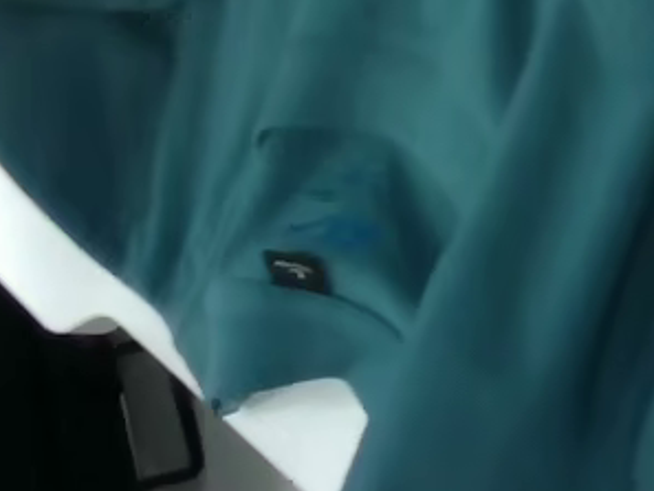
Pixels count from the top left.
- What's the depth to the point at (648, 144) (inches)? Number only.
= 10.0
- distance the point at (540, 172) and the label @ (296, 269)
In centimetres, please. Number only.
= 10.3
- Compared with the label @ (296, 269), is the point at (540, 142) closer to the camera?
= yes
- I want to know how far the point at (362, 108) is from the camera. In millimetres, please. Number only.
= 365
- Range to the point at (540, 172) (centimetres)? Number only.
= 27.0
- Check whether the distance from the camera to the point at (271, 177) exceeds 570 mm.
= no
